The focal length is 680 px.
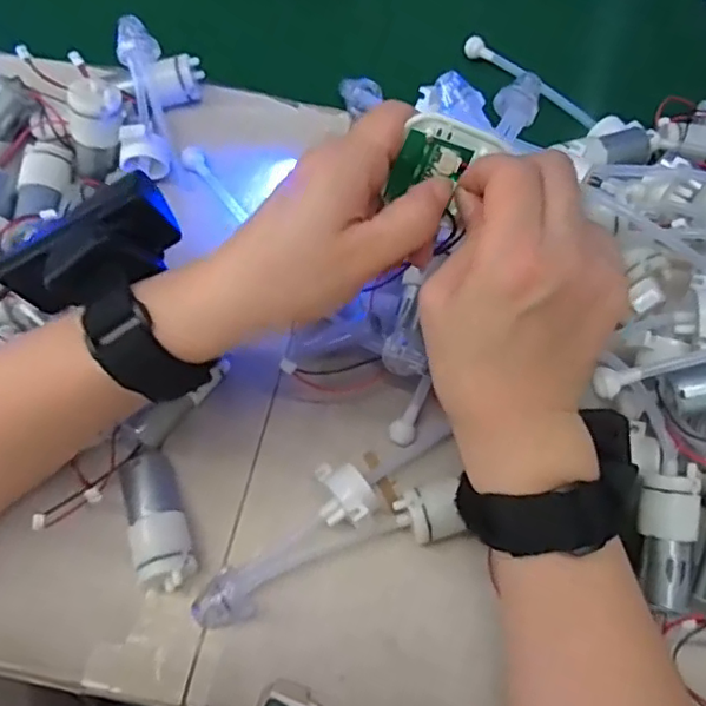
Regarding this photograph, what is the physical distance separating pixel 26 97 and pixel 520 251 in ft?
1.078

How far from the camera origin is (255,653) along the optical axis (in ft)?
1.060

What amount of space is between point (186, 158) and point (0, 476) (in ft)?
0.693

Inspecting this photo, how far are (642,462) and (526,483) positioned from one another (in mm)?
99

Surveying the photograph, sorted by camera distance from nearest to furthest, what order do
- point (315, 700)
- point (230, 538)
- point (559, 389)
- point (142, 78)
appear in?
point (559, 389)
point (315, 700)
point (230, 538)
point (142, 78)

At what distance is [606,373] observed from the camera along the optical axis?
0.968 feet

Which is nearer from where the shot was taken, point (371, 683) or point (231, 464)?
point (371, 683)

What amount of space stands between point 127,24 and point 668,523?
0.408 meters

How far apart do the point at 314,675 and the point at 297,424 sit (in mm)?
121

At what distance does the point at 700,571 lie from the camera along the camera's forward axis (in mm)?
291

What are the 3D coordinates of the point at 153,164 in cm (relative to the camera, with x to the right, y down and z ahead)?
(-11.7, -11.2, 41.6)

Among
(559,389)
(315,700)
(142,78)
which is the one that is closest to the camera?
(559,389)

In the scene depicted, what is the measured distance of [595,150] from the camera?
0.380m

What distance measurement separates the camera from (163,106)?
0.433 meters

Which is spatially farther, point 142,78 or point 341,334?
point 142,78

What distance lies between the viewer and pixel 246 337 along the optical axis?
1.249ft

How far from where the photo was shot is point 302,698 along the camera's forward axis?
0.312m

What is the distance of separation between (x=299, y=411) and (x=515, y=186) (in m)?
0.182

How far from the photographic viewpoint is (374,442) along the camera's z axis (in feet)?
1.188

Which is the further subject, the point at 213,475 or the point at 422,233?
the point at 213,475

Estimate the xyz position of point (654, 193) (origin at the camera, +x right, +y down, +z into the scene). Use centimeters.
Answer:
(17.0, -8.9, 36.8)

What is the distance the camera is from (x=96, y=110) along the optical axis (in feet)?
1.252

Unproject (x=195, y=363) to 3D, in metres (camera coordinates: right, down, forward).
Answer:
(-0.062, 0.004, 0.280)
